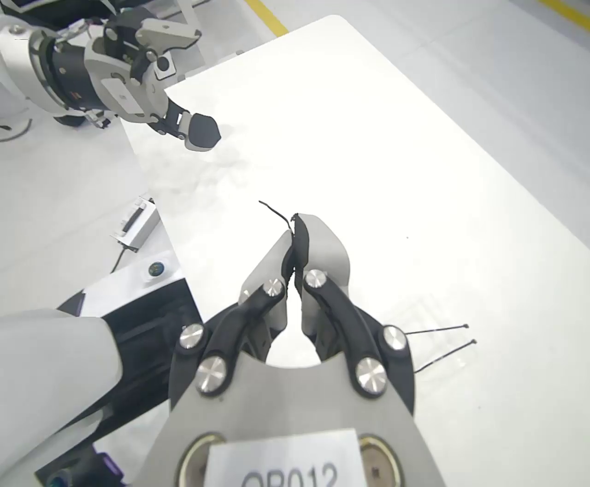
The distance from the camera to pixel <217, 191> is 15.5 inches.
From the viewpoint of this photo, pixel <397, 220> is 14.2 inches away.
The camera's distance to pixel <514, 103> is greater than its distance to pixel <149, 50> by 38.2 inches.
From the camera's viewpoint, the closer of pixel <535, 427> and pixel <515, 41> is pixel <535, 427>.
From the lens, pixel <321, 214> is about 14.6 inches away.
